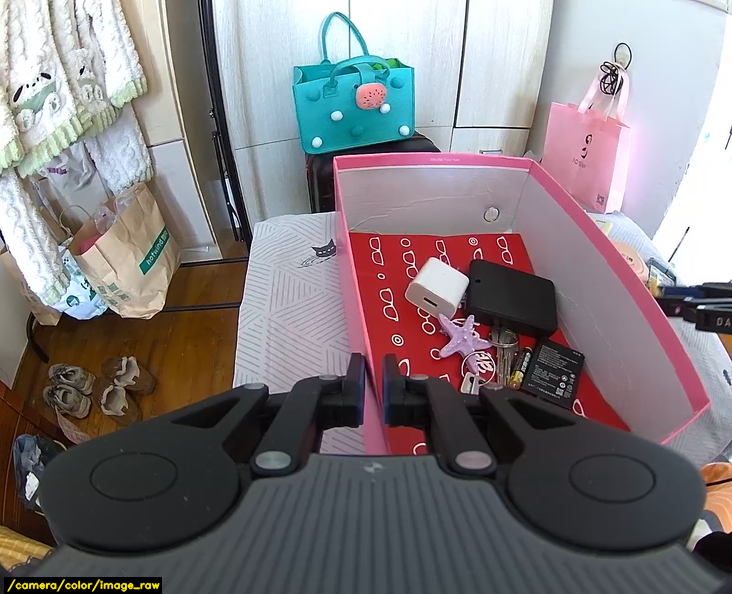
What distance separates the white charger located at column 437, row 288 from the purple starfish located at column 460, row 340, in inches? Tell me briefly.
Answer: I get 1.8 inches.
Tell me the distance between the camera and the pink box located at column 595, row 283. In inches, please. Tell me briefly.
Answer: About 9.5 inches from the camera.
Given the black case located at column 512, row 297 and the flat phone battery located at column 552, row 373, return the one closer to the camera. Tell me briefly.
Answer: The flat phone battery.
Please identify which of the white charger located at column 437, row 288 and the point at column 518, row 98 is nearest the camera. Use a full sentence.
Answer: The closer one is the white charger located at column 437, row 288.
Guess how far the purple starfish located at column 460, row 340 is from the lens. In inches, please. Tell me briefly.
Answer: It's roughly 10.1 inches from the lens.
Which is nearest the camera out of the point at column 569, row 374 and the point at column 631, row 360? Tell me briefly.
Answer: The point at column 631, row 360 is closer.
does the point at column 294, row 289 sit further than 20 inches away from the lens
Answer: no
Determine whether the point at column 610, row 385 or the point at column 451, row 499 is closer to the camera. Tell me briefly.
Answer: That's the point at column 451, row 499.
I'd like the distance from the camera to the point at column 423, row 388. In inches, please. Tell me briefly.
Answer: 4.0 inches, roughly.
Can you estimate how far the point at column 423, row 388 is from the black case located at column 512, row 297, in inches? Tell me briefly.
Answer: ~8.4 inches
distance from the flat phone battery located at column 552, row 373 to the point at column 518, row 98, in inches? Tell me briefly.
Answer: Roughly 43.9 inches.
